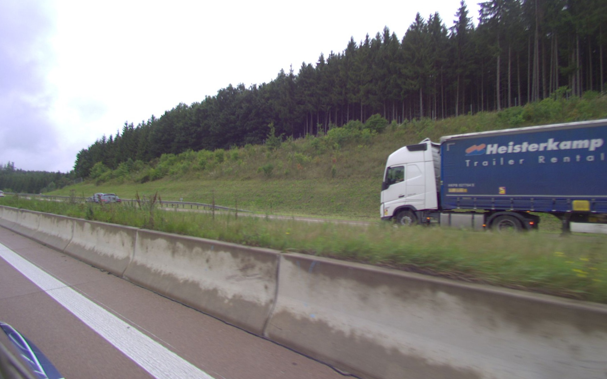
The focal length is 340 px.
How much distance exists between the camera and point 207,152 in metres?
75.2

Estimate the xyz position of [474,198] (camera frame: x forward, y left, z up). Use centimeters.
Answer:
(1302, -654, -34)

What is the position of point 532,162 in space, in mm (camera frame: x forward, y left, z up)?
(11795, -7911, 907)

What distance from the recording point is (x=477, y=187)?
12932mm

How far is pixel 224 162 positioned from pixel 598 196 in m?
61.1

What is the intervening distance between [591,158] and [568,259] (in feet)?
36.2

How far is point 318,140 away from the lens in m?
52.2

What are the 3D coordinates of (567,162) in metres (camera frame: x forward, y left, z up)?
(11.20, -8.65, 0.86)

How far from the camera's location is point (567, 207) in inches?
441

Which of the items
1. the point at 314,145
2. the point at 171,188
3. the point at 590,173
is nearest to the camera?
the point at 590,173

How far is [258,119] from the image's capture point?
2947 inches

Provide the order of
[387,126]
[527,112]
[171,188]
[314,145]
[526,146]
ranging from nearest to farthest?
[526,146] < [527,112] < [387,126] < [314,145] < [171,188]

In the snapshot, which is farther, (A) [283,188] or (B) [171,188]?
(B) [171,188]

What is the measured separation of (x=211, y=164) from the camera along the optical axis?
208 feet

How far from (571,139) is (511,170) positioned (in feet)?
6.32

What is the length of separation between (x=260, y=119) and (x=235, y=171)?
2414 cm

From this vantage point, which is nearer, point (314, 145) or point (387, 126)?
point (387, 126)

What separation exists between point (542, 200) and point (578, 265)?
11383 millimetres

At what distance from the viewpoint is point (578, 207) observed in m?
11.0

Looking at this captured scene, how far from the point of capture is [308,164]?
151ft

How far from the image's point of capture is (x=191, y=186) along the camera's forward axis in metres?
57.0

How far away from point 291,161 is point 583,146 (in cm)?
3844
